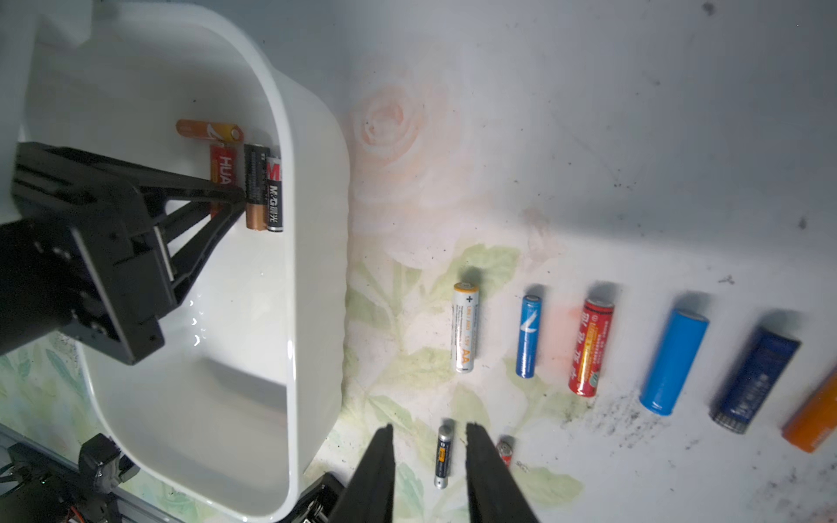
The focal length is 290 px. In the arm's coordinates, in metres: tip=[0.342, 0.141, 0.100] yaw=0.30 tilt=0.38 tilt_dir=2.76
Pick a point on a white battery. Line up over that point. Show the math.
White battery: pixel (466, 293)
Spot straight below the gripper: (462, 334)
Gap right in the picture ~ 0.002 m
Gap up in the picture ~ 0.022 m
Picture right, in the arm's axes = (cos(yaw), sin(yaw)) = (cos(0.30), sin(0.30)) = (0.955, 0.296)
Picture up, in the arm's axes = (-sin(yaw), cos(yaw)) = (-0.296, 0.955)
Move = gap right * picture right + gap up * picture up = 0.002 * (0.955, 0.296) + 0.022 * (-0.296, 0.955) = (-0.005, 0.022) m
Goal = tip + move = (0.342, 0.141) + (-0.005, 0.022) = (0.337, 0.163) m
Distance to move = sqrt((-0.005)**2 + 0.022**2) = 0.023 m
Lined up already (within 0.02 m)? 0.023 >= 0.02, so no
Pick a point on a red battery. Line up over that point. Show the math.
Red battery: pixel (597, 314)
Spot straight below the gripper: (462, 334)
Gap right in the picture ~ 0.066 m
Gap up in the picture ~ 0.018 m
Picture right, in the arm's axes = (cos(yaw), sin(yaw)) = (cos(0.30), sin(0.30)) = (0.955, 0.296)
Picture up, in the arm's axes = (-sin(yaw), cos(yaw)) = (-0.296, 0.955)
Move = gap right * picture right + gap up * picture up = 0.066 * (0.955, 0.296) + 0.018 * (-0.296, 0.955) = (0.058, 0.037) m
Goal = tip + move = (0.342, 0.141) + (0.058, 0.037) = (0.400, 0.178) m
Distance to move = sqrt(0.058**2 + 0.037**2) = 0.069 m
Lined up already (within 0.02 m)? 0.069 >= 0.02, so no
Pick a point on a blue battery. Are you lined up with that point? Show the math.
Blue battery: pixel (687, 325)
Spot straight below the gripper: (462, 334)
Gap right in the picture ~ 0.103 m
Gap up in the picture ~ 0.017 m
Picture right, in the arm's axes = (cos(yaw), sin(yaw)) = (cos(0.30), sin(0.30)) = (0.955, 0.296)
Picture up, in the arm's axes = (-sin(yaw), cos(yaw)) = (-0.296, 0.955)
Move = gap right * picture right + gap up * picture up = 0.103 * (0.955, 0.296) + 0.017 * (-0.296, 0.955) = (0.093, 0.047) m
Goal = tip + move = (0.342, 0.141) + (0.093, 0.047) = (0.435, 0.188) m
Distance to move = sqrt(0.093**2 + 0.047**2) = 0.104 m
Lined up (within 0.02 m)? 0.104 >= 0.02, so no
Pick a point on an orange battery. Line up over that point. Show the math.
Orange battery: pixel (199, 129)
Spot straight below the gripper: (462, 334)
Gap right in the picture ~ -0.167 m
Gap up in the picture ~ 0.108 m
Picture right, in the arm's axes = (cos(yaw), sin(yaw)) = (cos(0.30), sin(0.30)) = (0.955, 0.296)
Picture up, in the arm's axes = (-sin(yaw), cos(yaw)) = (-0.296, 0.955)
Move = gap right * picture right + gap up * picture up = -0.167 * (0.955, 0.296) + 0.108 * (-0.296, 0.955) = (-0.191, 0.054) m
Goal = tip + move = (0.342, 0.141) + (-0.191, 0.054) = (0.151, 0.195) m
Distance to move = sqrt((-0.191)**2 + 0.054**2) = 0.198 m
Lined up already (within 0.02 m)? 0.198 >= 0.02, so no
